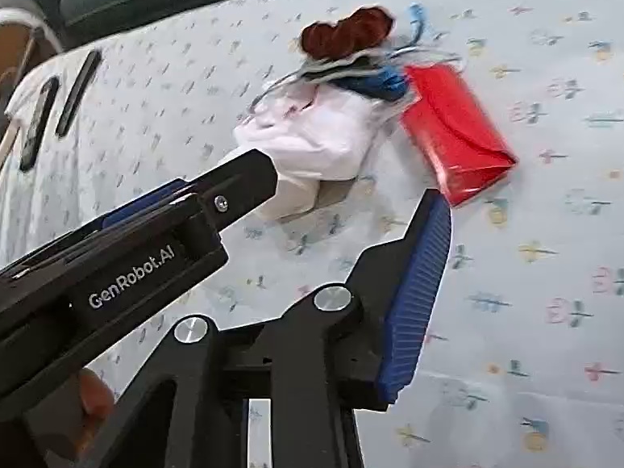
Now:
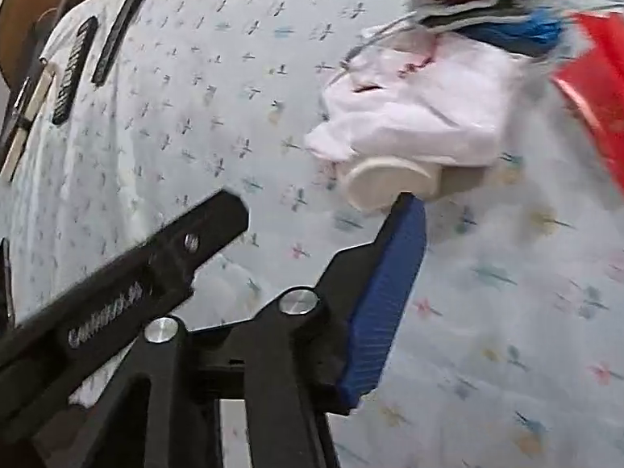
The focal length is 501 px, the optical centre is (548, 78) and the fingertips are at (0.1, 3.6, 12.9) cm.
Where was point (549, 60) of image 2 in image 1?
[401, 103]
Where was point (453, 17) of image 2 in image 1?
[324, 72]
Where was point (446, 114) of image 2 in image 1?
[317, 142]
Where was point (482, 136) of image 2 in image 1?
[340, 156]
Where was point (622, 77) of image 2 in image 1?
[434, 110]
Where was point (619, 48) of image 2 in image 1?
[440, 92]
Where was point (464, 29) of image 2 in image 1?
[335, 81]
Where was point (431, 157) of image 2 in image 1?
[304, 172]
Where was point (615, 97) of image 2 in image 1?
[437, 129]
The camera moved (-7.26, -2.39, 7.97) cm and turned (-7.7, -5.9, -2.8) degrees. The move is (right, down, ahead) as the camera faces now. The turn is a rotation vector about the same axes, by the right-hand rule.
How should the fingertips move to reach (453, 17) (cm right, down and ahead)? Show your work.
In image 1: (324, 72)
Lens distortion: too large to triangulate
Estimated depth ~ 26.8 cm
Right of the camera = (x - centre x) * depth / focal length = (453 - 548) * 26.8 / 501 = -5.1 cm
Down from the camera = (y - centre y) * depth / focal length = (17 - 78) * 26.8 / 501 = -3.3 cm
From the fingertips = (right, down, depth) - fingertips = (-5.1, -3.3, 26.8) - (0.1, 3.6, 12.9) = (-5.2, -6.9, 13.9) cm
Between the fingers? no
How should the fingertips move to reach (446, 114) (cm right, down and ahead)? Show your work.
In image 1: (317, 142)
Lens distortion: too large to triangulate
Estimated depth ~ 24.5 cm
Right of the camera = (x - centre x) * depth / focal length = (446 - 548) * 24.5 / 501 = -5.0 cm
Down from the camera = (y - centre y) * depth / focal length = (114 - 78) * 24.5 / 501 = 1.8 cm
From the fingertips = (right, down, depth) - fingertips = (-5.0, 1.8, 24.5) - (0.1, 3.6, 12.9) = (-5.1, -1.8, 11.6) cm
Between the fingers? no
